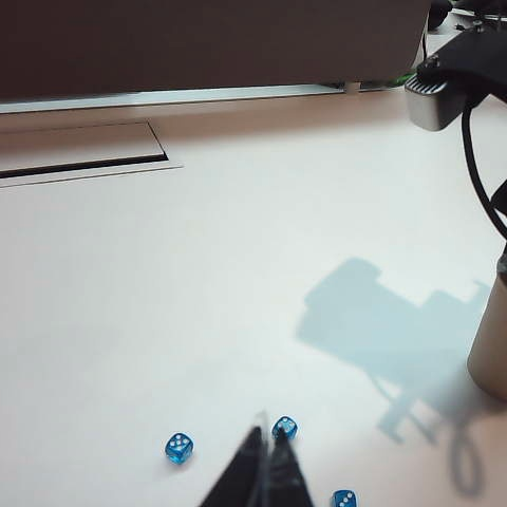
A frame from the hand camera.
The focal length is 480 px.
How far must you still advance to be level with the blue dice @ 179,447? 11.7 cm
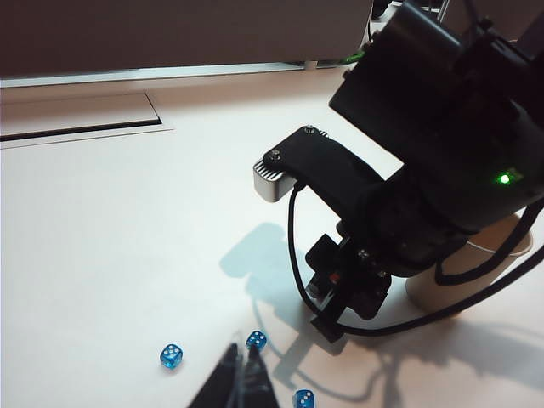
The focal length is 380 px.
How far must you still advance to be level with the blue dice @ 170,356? 11.7 cm
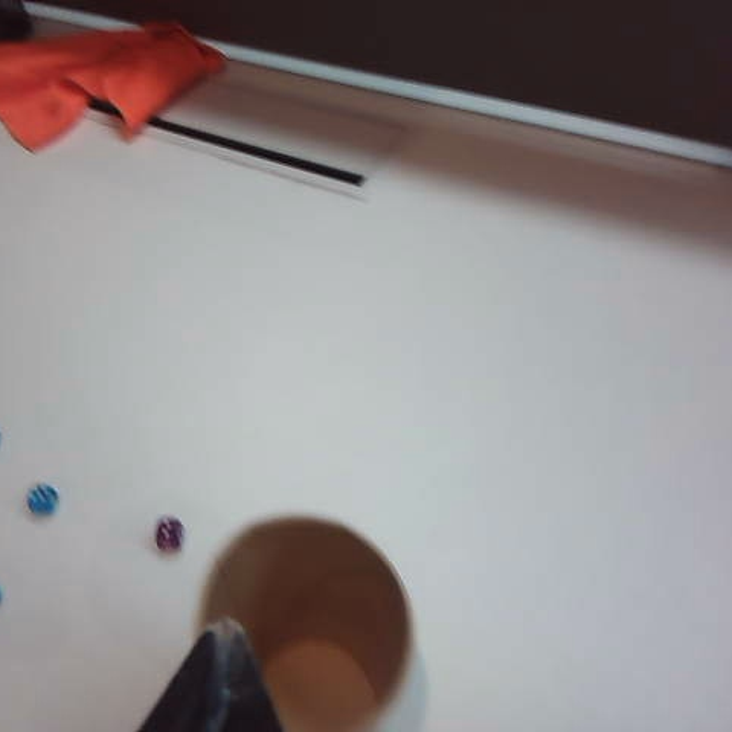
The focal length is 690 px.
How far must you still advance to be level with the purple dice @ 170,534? 18.9 cm
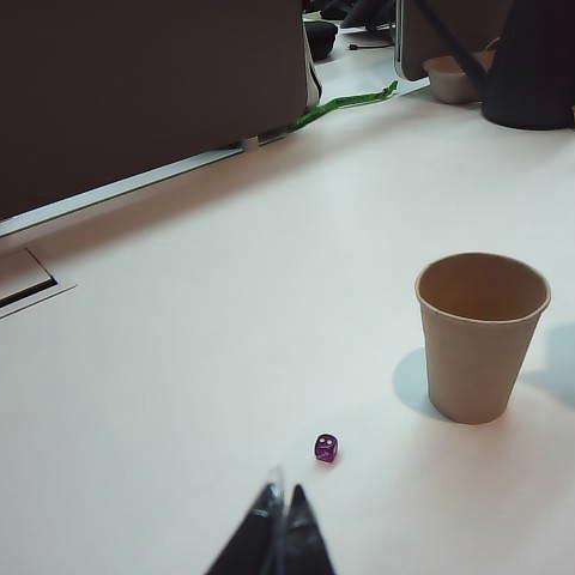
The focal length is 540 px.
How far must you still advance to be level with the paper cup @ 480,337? 18.3 cm
